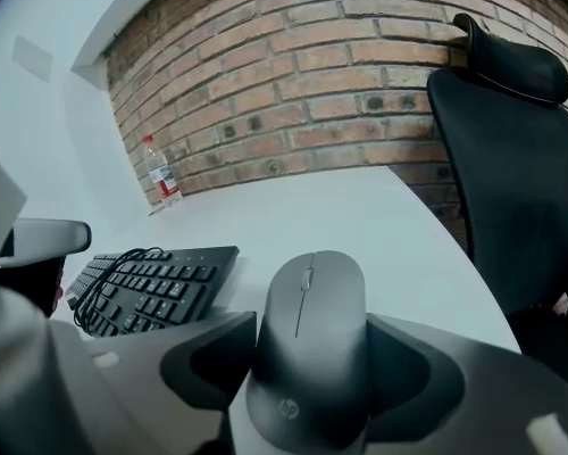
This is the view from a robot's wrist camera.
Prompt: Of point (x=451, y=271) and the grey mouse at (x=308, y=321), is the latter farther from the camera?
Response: No

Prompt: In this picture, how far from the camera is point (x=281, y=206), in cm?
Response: 29.1

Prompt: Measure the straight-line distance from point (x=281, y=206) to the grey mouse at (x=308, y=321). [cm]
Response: 23.4

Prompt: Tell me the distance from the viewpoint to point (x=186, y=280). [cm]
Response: 13.7

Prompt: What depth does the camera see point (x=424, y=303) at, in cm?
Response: 9.0

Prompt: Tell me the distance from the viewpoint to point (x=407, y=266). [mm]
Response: 121

